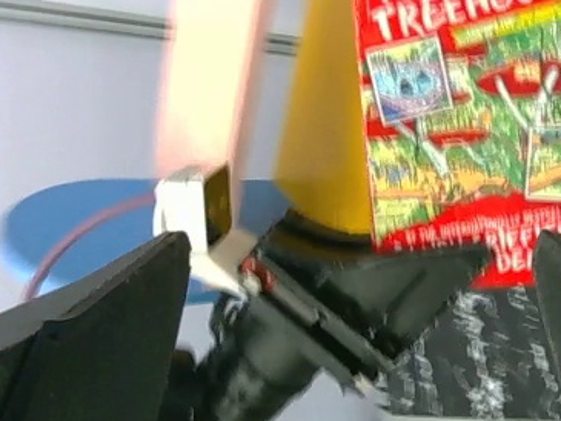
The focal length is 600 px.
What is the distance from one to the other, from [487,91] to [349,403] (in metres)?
0.842

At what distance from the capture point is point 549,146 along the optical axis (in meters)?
0.295

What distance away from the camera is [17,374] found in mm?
83

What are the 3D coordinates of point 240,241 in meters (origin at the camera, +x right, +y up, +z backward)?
(-0.021, -0.017, -0.345)

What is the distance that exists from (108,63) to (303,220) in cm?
75.1

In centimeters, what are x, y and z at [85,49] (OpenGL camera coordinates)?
(-31.0, 25.9, -99.8)

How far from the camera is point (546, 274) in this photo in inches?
5.25

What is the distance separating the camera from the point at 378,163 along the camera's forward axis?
1.034ft

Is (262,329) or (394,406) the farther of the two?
(394,406)

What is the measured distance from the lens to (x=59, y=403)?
0.093 metres

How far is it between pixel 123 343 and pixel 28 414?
3.0 centimetres

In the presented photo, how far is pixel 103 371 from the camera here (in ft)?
0.353

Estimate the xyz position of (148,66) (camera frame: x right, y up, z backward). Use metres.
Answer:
(-0.219, 0.242, -1.034)

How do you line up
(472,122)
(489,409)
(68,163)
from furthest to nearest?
(68,163)
(489,409)
(472,122)

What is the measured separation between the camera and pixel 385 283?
0.321m

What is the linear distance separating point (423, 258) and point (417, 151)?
5.7 cm

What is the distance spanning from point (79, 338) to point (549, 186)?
26.5 centimetres

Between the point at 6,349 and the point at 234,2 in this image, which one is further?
the point at 234,2

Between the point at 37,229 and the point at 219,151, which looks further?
the point at 37,229

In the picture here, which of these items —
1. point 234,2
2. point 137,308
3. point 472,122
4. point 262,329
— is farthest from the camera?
point 234,2

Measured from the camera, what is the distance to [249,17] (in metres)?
0.387

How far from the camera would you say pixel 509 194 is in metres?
0.304
